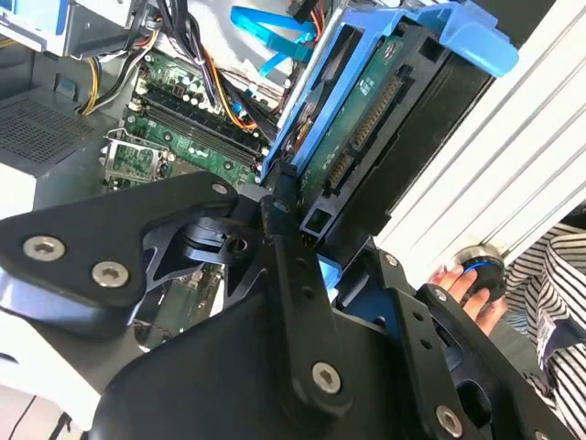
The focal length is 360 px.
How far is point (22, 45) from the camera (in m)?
0.358
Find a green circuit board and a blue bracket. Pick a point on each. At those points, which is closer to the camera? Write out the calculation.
Green circuit board: at (373, 92), depth ≈ 11.5 cm
Blue bracket: at (464, 27), depth ≈ 8.9 cm
Depths: 8.9 < 11.5
Closer: blue bracket
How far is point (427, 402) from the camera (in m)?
0.070
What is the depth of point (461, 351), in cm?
10.4
